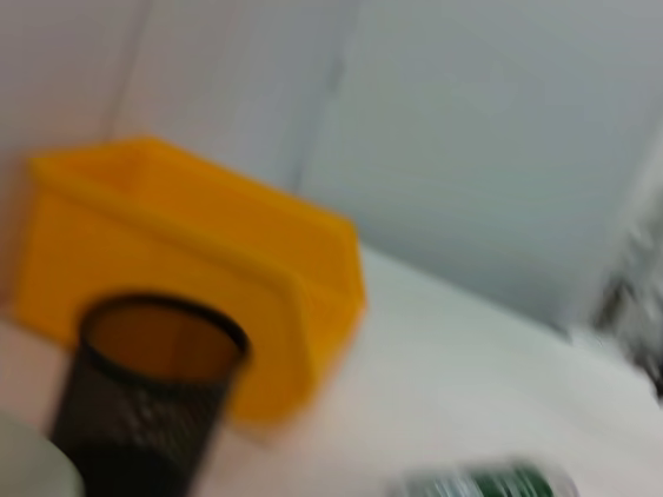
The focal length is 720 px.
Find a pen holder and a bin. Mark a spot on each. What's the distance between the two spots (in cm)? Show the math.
Pen holder: pixel (147, 404), depth ≈ 30.6 cm
Bin: pixel (200, 274), depth ≈ 42.8 cm
Difference in the image plane ≈ 4.6 cm
Depth difference = 42.8 - 30.6 = 12.2 cm
Total distance = sqrt(difference in the image plane^2 + depth difference^2) = sqrt(4.6^2 + 12.2^2) = 13.0 cm
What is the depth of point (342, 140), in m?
0.88
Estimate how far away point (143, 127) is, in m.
0.55
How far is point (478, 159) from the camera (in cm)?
85.9
